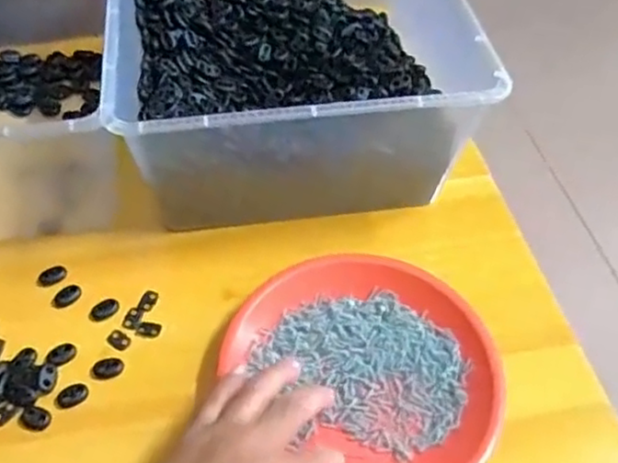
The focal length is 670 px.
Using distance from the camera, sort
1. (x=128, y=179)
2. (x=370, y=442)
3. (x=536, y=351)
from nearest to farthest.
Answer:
1. (x=370, y=442)
2. (x=536, y=351)
3. (x=128, y=179)

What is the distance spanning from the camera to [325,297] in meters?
0.532

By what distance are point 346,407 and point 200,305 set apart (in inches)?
5.57

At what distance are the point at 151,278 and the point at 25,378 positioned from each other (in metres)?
0.122

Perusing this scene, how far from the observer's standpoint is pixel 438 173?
0.586m

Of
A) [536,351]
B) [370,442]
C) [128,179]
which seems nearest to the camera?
[370,442]

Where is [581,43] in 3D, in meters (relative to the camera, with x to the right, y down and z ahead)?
(0.859, -0.594, 2.139)

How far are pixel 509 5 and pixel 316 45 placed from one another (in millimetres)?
1557

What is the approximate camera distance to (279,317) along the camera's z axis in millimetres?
518

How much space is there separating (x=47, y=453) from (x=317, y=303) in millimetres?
220

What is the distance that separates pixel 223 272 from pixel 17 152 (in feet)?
0.725

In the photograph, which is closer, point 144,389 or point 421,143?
point 144,389

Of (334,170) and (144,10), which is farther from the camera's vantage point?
(144,10)

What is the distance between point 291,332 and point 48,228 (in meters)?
0.249

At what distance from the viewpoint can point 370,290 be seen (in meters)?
0.536

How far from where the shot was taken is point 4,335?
51.6cm

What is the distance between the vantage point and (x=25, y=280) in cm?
55.0

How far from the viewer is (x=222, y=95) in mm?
640

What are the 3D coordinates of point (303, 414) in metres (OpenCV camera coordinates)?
(-0.004, 0.114, 0.423)

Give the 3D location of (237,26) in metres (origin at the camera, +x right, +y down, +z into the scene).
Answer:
(-0.074, -0.213, 0.686)

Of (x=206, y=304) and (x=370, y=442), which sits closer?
(x=370, y=442)

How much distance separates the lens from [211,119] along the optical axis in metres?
0.468

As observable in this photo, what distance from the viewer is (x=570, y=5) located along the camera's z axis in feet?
6.718
